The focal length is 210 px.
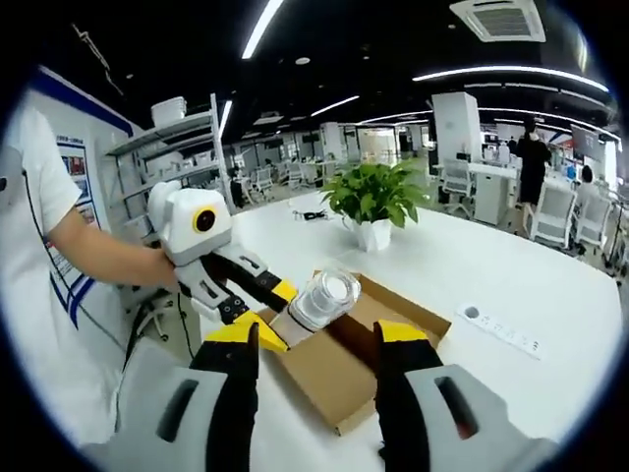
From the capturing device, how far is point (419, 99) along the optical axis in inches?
173.46

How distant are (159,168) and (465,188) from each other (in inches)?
206.02

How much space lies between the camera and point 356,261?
2.364 ft

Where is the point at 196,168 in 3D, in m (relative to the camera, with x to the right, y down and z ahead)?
(-1.317, -0.697, 1.932)

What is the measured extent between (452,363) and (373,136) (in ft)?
20.822

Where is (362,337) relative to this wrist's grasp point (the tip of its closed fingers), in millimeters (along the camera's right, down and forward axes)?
(80, 152, 233)

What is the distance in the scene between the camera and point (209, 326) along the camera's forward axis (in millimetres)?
496

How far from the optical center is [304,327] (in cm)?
13.0

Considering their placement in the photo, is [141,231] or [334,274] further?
[141,231]

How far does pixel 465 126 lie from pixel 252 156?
241.58 inches

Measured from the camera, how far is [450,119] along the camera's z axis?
12.516ft

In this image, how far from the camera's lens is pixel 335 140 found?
5.976 m

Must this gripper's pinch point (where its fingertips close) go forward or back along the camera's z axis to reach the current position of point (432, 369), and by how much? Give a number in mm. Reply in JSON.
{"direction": "back", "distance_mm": 74}

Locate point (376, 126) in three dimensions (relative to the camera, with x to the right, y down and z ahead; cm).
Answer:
(189.5, -327.3, 563.5)

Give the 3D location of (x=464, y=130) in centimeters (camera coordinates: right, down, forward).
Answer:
(362.7, -248.1, 363.1)

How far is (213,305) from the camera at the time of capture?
158mm

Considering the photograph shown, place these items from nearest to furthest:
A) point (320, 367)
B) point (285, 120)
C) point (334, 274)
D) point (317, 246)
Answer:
point (334, 274)
point (320, 367)
point (317, 246)
point (285, 120)

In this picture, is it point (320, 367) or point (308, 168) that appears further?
point (308, 168)

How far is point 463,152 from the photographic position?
3.875 metres

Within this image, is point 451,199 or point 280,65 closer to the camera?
point 280,65

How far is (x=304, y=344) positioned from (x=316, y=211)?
967 millimetres

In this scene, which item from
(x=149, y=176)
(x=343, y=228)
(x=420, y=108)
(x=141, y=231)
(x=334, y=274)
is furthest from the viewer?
(x=420, y=108)

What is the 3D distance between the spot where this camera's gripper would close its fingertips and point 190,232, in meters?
0.149

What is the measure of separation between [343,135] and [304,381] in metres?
6.545

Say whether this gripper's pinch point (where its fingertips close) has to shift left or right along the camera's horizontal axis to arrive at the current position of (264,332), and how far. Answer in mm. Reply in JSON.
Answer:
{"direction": "left", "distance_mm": 52}

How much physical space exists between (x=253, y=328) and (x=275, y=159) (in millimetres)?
6656

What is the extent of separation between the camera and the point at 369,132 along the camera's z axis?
220.30 inches
